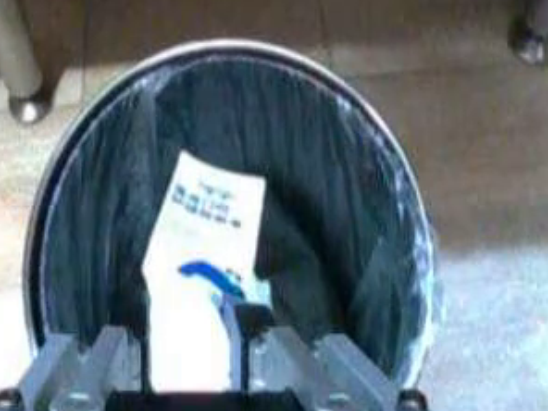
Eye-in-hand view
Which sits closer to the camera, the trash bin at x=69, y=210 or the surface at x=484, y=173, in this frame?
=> The trash bin at x=69, y=210
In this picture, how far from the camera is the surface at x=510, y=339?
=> Approx. 62.9 cm
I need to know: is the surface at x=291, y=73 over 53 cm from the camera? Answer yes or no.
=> No
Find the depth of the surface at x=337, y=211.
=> Approx. 44.1 cm
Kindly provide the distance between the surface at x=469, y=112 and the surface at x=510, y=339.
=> Approx. 19.9 cm
